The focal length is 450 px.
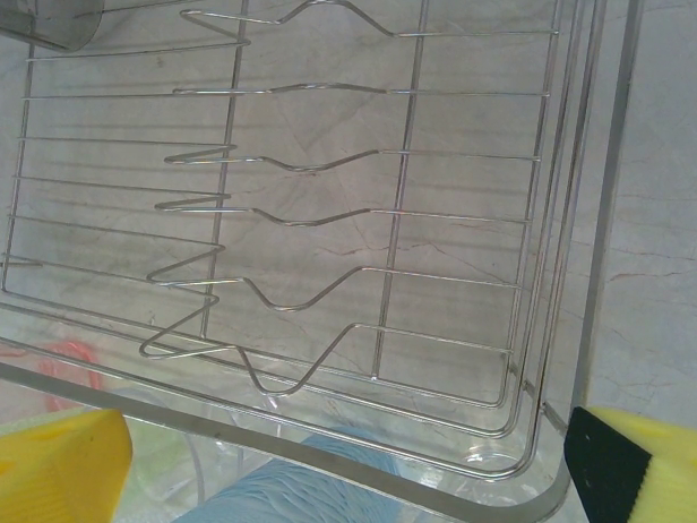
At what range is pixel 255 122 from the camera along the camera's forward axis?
0.950 feet

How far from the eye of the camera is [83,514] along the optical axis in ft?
0.254

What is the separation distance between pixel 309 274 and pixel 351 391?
0.074 m

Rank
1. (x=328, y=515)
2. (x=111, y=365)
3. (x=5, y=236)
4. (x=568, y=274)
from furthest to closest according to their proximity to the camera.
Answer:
1. (x=5, y=236)
2. (x=111, y=365)
3. (x=568, y=274)
4. (x=328, y=515)

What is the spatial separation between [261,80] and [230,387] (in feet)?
0.663

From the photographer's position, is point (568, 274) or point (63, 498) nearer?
point (63, 498)

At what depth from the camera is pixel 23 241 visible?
0.365 meters

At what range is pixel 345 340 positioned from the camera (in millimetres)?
265

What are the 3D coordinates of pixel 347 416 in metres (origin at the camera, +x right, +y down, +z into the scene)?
(0.000, 0.092, 0.263)

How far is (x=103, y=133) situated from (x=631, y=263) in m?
0.360

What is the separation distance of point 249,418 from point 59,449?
22.6 centimetres

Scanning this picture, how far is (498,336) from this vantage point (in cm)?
23.5

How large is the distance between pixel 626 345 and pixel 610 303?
0.021 metres

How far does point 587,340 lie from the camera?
0.725ft

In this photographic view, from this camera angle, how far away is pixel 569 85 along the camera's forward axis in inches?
8.92

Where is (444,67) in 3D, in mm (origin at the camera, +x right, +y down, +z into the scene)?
(53, -108, 248)

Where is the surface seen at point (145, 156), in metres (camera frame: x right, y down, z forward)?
(-0.148, -0.076, 0.321)

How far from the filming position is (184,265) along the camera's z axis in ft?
1.004

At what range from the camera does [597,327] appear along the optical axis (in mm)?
220

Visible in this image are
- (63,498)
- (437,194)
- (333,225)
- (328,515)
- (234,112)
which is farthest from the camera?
(234,112)

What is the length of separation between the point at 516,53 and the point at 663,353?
0.166 m

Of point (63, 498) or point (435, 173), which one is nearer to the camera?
point (63, 498)

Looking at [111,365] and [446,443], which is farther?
[111,365]
